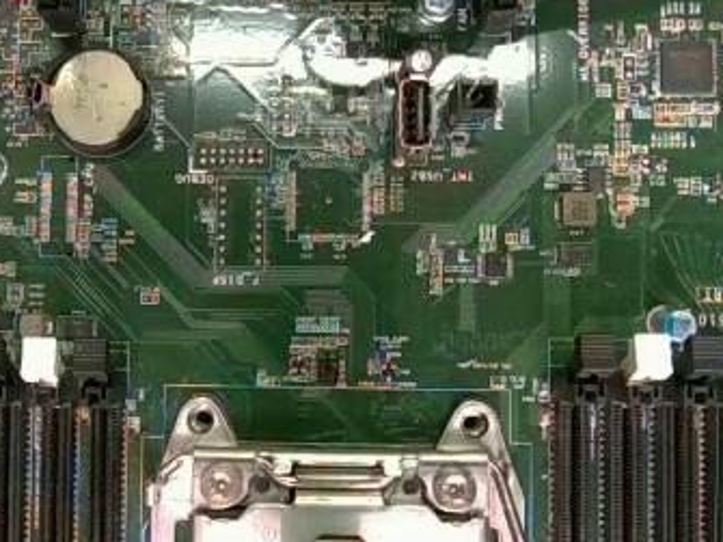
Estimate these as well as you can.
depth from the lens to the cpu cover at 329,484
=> Estimated at 16.8 cm.
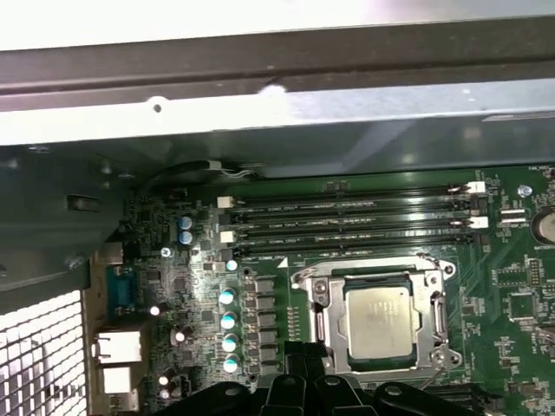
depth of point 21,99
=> Estimated at 6.8 cm.
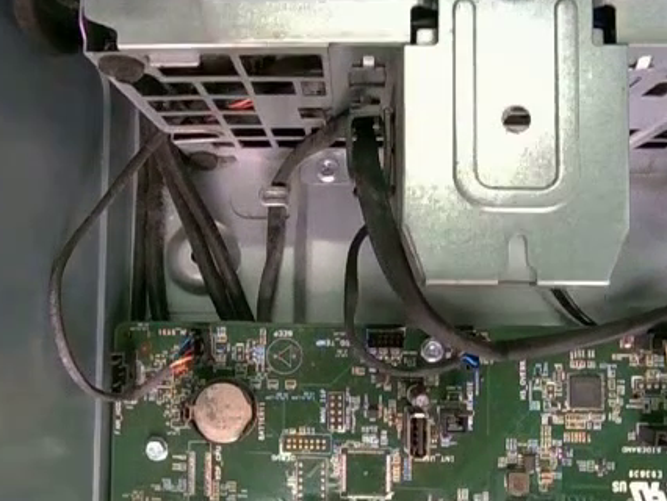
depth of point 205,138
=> Estimated at 21.3 cm.
